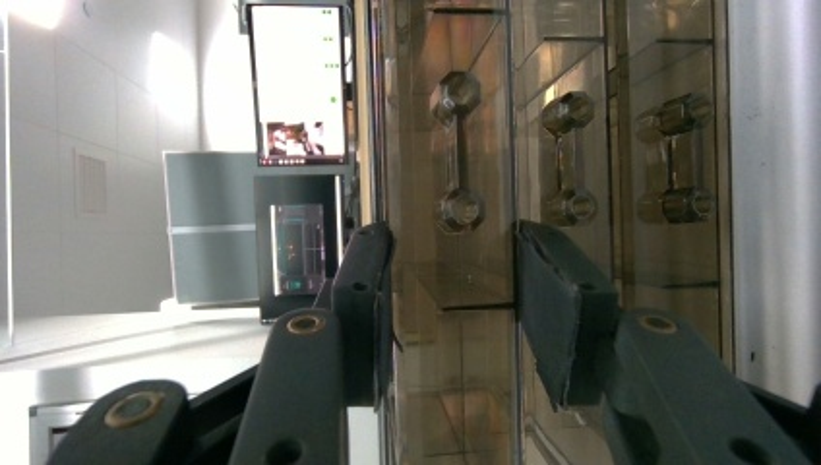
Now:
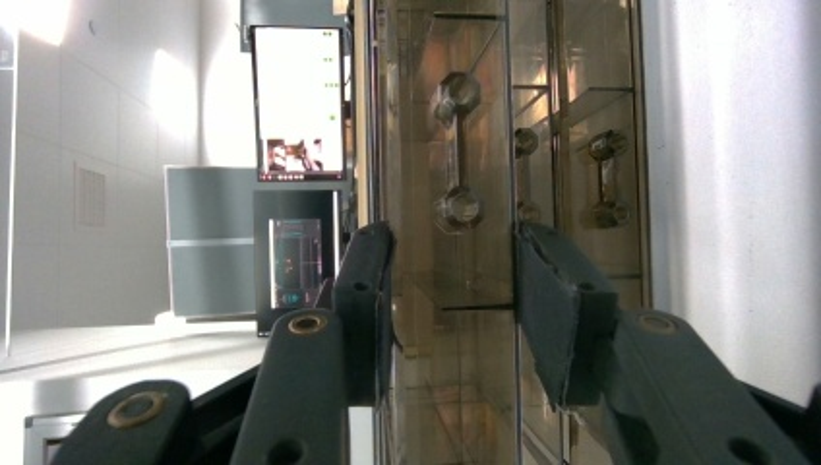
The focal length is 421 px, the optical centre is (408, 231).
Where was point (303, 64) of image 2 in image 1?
[302, 44]
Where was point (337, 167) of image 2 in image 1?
[339, 151]
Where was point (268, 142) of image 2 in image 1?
[268, 126]
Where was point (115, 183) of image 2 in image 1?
[115, 169]
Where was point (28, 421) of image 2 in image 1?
[32, 410]
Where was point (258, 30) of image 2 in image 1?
[255, 8]
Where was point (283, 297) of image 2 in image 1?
[286, 283]
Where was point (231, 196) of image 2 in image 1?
[231, 182]
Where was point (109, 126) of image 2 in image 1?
[107, 112]
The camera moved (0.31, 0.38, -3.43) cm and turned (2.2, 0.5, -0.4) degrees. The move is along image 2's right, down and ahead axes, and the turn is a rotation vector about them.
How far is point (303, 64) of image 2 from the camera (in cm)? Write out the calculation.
Match in image 1: (302, 44)
Lens distortion: small
Corrected for the turn = (302, 44) rotated by (-2.2, -0.5, 0.4) degrees = (301, 62)
Shift in x = 301 − 303 = -2 px, too small to triangulate
Estimated depth ≈ 157.2 cm
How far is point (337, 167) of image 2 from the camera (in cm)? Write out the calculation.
Match in image 1: (339, 151)
Lens distortion: small
Corrected for the turn = (339, 151) rotated by (-2.2, -0.5, 0.4) degrees = (336, 167)
Shift in x = 336 − 337 = -1 px, too small to triangulate
Estimated depth ≈ 161.2 cm
